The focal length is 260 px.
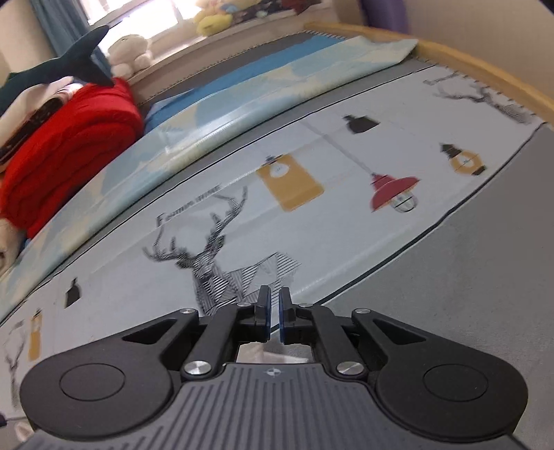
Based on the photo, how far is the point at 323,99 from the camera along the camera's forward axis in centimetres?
48.7

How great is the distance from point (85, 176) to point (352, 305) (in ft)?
2.55

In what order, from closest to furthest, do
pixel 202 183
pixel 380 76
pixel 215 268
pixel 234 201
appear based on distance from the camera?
pixel 215 268 < pixel 234 201 < pixel 202 183 < pixel 380 76

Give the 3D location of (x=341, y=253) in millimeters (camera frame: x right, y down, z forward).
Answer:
(72, 22, 271)

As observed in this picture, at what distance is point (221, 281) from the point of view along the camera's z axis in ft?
0.97

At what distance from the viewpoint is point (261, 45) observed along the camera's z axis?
0.95 m

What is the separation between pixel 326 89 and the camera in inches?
19.80

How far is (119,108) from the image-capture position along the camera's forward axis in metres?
0.57

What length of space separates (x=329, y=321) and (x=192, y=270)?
0.877 ft

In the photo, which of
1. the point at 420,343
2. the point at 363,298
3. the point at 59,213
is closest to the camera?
the point at 420,343

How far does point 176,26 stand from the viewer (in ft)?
4.29

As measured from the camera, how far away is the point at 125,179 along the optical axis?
53.0 cm

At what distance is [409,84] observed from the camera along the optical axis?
44.2cm

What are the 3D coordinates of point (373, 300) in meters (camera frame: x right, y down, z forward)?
(0.094, 0.065, 0.230)

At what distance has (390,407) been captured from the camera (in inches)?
1.63

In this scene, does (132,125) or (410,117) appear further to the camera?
(132,125)

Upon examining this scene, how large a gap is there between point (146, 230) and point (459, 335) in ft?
1.50

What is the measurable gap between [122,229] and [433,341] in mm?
503

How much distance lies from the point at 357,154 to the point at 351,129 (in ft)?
0.23

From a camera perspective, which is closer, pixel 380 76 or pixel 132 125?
pixel 380 76

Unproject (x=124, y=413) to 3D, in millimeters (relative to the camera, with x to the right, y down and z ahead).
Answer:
(-31, 37, 37)

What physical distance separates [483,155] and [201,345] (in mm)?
422
